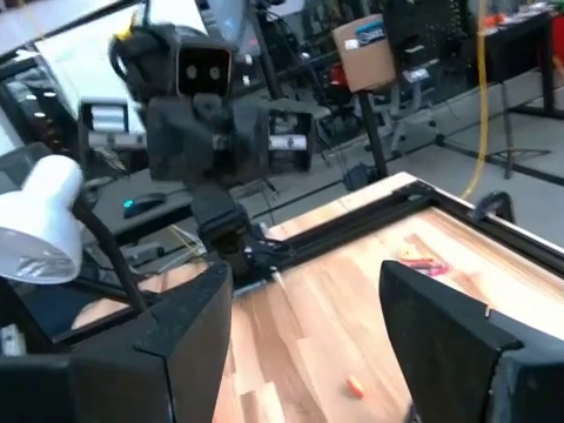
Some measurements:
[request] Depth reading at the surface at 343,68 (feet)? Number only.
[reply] 7.5
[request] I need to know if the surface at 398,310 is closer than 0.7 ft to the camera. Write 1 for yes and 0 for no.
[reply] 1
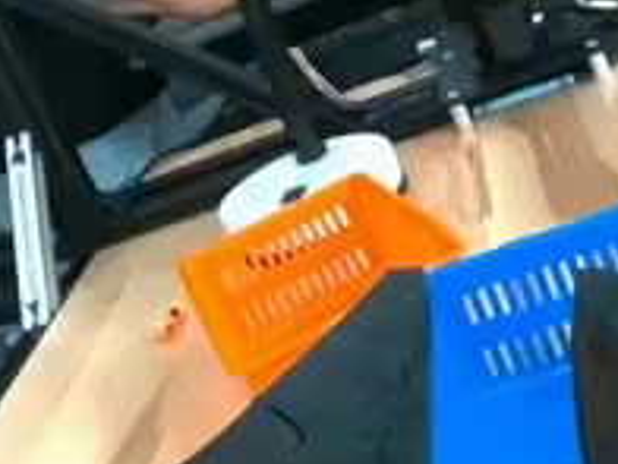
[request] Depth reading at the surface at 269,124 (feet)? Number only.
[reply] 2.9
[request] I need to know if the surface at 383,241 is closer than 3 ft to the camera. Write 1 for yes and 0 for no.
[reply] 1
